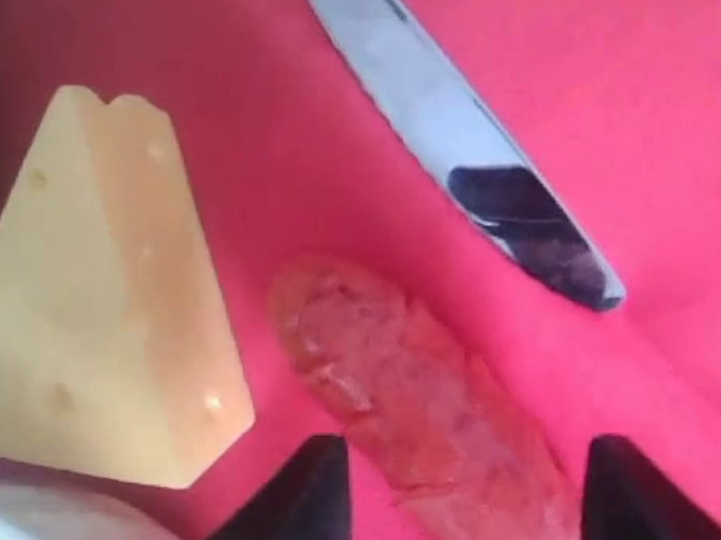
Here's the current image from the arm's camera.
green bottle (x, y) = not in view
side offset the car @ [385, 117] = no car in this image
